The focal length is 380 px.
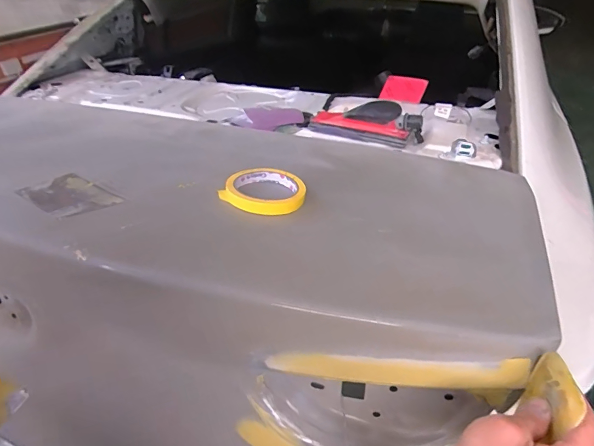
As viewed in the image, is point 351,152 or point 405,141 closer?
point 351,152

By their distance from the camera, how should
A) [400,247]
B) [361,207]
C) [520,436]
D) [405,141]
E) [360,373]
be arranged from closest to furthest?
[520,436], [360,373], [400,247], [361,207], [405,141]

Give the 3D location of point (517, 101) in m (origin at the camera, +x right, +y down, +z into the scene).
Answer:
(0.403, -0.222, 0.713)

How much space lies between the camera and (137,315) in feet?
1.227

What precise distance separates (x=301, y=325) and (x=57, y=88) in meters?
1.079

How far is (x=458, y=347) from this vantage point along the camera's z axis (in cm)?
33.5

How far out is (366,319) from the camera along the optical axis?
329mm

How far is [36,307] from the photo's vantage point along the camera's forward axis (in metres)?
0.436

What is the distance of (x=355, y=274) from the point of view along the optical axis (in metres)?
0.365

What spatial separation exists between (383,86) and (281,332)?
80.7cm

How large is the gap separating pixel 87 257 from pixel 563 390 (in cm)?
41.7

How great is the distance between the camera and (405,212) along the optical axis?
472 mm

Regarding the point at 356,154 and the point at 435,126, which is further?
the point at 435,126

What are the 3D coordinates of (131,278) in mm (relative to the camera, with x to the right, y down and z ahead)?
(-151, 50, 341)

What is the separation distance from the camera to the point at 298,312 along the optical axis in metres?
0.326

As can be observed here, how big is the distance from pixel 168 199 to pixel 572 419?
0.426 metres

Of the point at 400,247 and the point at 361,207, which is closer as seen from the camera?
the point at 400,247

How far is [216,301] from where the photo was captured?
336mm

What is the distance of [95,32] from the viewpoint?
1.168 meters

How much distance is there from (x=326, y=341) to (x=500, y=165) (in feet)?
1.562

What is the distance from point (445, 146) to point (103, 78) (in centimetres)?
100.8

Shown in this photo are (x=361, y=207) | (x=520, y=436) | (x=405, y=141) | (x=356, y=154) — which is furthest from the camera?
(x=405, y=141)

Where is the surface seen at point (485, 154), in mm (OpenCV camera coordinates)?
(323, -117, 668)
